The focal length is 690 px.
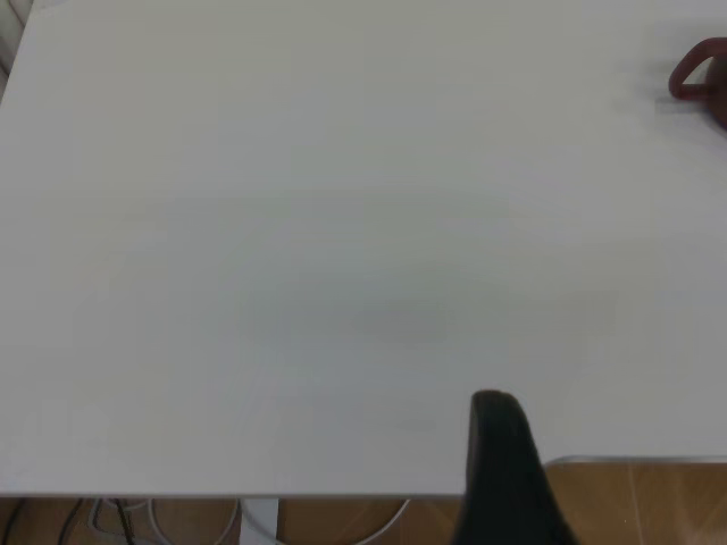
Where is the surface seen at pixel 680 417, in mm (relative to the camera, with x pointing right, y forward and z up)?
(207, 471, -92)

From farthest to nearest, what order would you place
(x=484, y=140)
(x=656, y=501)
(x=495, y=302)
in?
(x=656, y=501) > (x=484, y=140) > (x=495, y=302)

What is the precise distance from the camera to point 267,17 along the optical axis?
636 mm

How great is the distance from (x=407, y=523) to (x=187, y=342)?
1039 millimetres

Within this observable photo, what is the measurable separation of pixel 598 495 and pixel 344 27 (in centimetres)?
115.7

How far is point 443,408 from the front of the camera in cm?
47.5

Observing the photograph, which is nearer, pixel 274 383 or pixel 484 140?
pixel 274 383

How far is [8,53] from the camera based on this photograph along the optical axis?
0.638 m

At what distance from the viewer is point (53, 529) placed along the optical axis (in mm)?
1481

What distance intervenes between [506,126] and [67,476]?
420mm

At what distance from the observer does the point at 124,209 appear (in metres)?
0.548

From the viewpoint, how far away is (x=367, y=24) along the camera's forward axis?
0.632 meters

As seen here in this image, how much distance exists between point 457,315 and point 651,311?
13.9 cm

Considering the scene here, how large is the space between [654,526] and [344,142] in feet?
3.889

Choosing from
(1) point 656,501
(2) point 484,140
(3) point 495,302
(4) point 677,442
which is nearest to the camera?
(4) point 677,442

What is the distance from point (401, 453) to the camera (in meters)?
0.462

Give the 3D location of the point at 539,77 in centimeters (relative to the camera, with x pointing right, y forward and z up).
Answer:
(14.4, 60.2, 17.5)

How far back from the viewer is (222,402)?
479 millimetres

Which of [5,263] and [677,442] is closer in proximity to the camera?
[677,442]

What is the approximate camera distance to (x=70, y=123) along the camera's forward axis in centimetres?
58.6

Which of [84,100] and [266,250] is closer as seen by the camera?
[266,250]

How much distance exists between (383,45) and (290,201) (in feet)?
0.585

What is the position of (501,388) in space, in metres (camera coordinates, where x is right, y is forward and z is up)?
(0.090, 0.481, -0.075)
